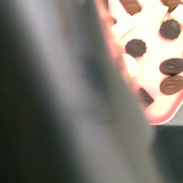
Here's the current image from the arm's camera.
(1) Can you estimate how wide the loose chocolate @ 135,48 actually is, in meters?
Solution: 0.028 m
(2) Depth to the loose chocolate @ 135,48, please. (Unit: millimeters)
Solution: 303 mm
